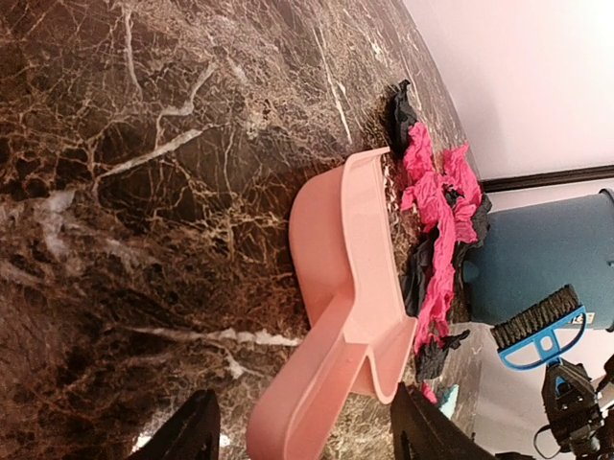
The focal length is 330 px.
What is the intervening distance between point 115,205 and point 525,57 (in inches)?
27.94

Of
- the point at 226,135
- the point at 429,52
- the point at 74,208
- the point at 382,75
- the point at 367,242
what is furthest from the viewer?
the point at 429,52

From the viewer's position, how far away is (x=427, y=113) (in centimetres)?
40.0

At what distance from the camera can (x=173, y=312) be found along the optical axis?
0.341ft

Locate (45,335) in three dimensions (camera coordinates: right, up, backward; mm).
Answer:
(-70, -29, -69)

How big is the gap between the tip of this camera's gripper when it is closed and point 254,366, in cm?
4.3

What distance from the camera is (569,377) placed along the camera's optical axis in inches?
10.19

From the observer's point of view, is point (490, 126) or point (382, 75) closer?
point (382, 75)

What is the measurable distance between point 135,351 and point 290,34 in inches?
7.12

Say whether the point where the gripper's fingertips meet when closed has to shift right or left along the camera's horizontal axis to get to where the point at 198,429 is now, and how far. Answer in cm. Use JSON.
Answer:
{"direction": "left", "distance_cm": 2.7}

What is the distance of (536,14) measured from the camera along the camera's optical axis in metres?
0.382

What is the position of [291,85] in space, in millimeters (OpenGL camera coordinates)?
(-4, 79, -168)

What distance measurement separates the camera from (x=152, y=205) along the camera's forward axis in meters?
0.102

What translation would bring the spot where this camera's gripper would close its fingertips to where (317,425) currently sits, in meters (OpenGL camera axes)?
(0.003, -0.008, -0.001)

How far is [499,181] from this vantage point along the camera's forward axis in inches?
34.30

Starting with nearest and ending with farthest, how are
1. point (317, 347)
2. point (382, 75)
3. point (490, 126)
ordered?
point (317, 347) → point (382, 75) → point (490, 126)

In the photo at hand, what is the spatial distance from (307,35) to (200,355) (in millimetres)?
192

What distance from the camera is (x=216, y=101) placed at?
12.6cm

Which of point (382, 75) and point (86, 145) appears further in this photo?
point (382, 75)

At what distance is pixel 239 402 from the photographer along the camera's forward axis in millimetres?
121

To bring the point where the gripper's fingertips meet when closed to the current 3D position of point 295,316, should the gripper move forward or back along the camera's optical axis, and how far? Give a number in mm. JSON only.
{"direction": "forward", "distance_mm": 61}

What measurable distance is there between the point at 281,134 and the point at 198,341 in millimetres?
103

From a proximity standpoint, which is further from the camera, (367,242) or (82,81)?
(367,242)

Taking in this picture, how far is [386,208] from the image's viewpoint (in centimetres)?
24.0

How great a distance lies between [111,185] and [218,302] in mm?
58

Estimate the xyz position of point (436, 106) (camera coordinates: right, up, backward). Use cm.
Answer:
(21.1, 19.1, -45.2)

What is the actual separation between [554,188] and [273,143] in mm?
1000
